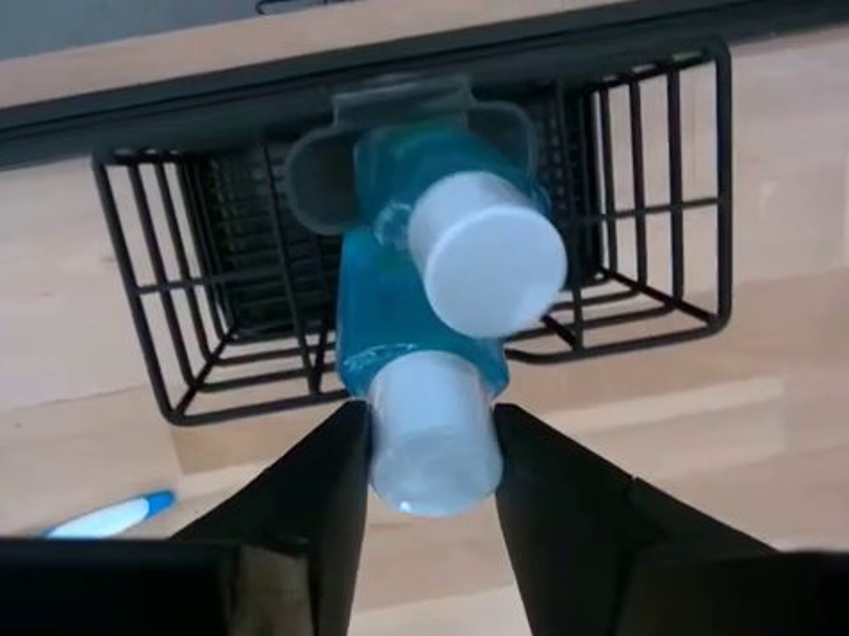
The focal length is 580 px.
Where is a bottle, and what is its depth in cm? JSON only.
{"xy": [427, 373], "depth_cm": 10.2}
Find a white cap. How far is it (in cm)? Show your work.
Pixel: (486, 246)
Opposite edges: (459, 173), (517, 330)
Size in pixels = √((517 − 459)² + (330 − 173)²) = 167 px
Actual size ≈ 2.7 cm
Depth = focal length × actual size ÷ size in pixels = 580 × 2.7 ÷ 167 = 9.4 cm
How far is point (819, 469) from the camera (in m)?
0.28
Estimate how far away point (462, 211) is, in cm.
8.7
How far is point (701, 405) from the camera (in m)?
0.27
